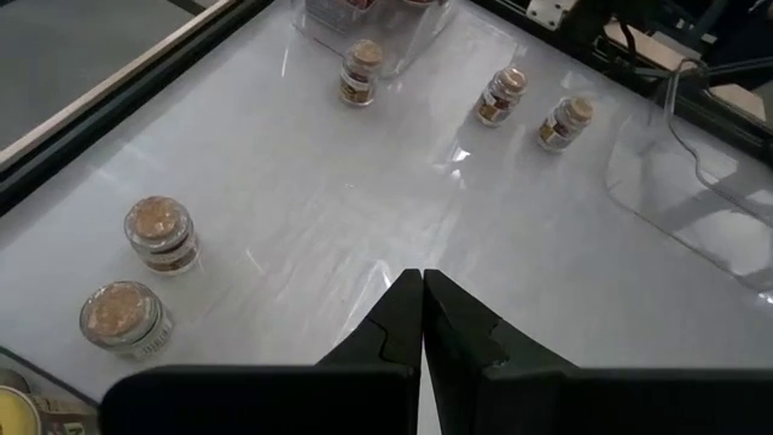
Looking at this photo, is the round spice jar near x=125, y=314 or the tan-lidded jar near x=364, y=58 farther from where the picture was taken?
the tan-lidded jar
